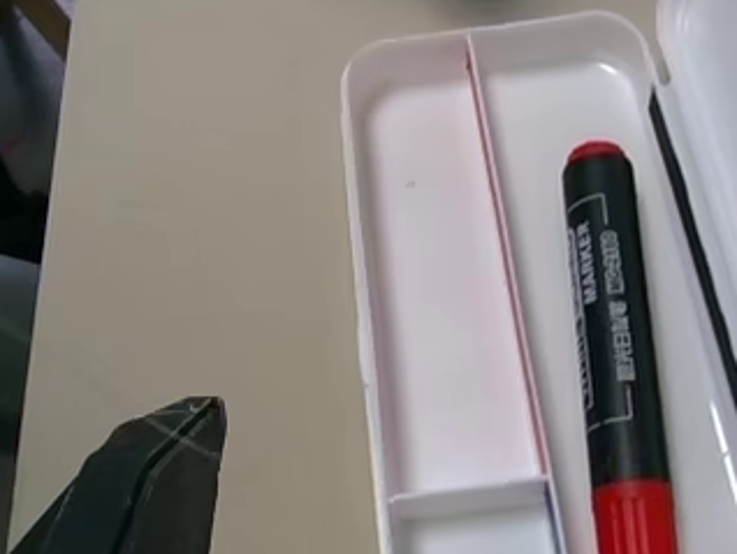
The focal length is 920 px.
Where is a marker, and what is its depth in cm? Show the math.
Pixel: (624, 441)
Opposite edges: (583, 396), (659, 388)
Apparent size = √((659 − 583)² + (396 − 388)²) = 76 px
Real size ≈ 1.7 cm
Depth = focal length × real size / apparent size = 920 × 1.7 / 76 = 20.6 cm
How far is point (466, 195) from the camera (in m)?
0.246
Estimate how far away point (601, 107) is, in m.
0.254
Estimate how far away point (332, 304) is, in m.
0.239
